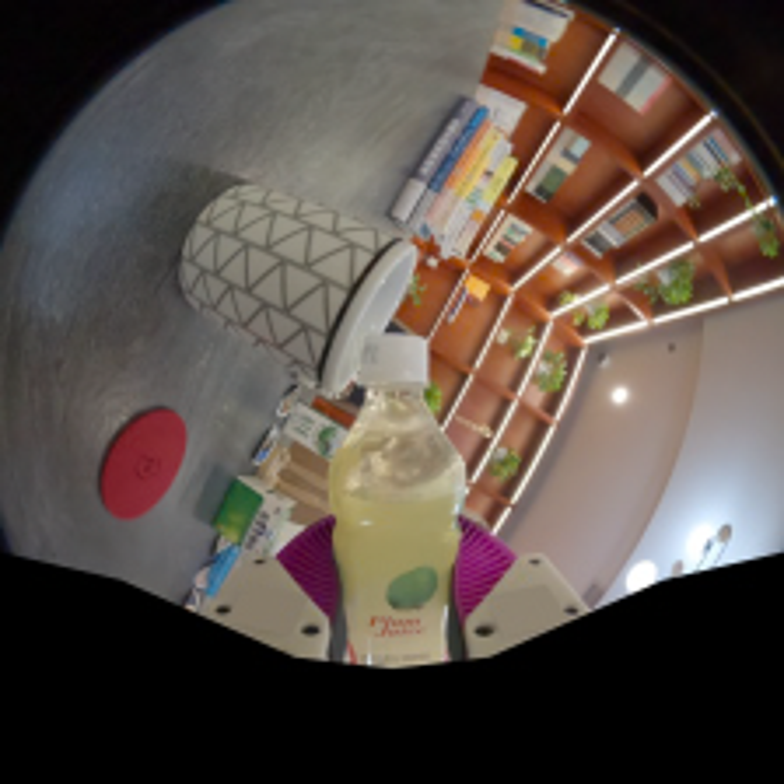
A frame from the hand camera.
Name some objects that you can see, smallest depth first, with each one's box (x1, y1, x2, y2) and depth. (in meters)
- white patterned bin: [178, 186, 416, 396]; 0.100 m
- green box: [214, 476, 262, 546]; 0.324 m
- book: [410, 105, 490, 238]; 0.325 m
- book: [392, 98, 480, 228]; 0.326 m
- green potted plant: [560, 290, 609, 329]; 1.963 m
- green potted plant: [511, 326, 539, 360]; 2.312 m
- green potted plant: [536, 350, 567, 392]; 2.316 m
- green potted plant: [490, 448, 522, 480]; 2.323 m
- green potted plant: [406, 273, 427, 308]; 2.388 m

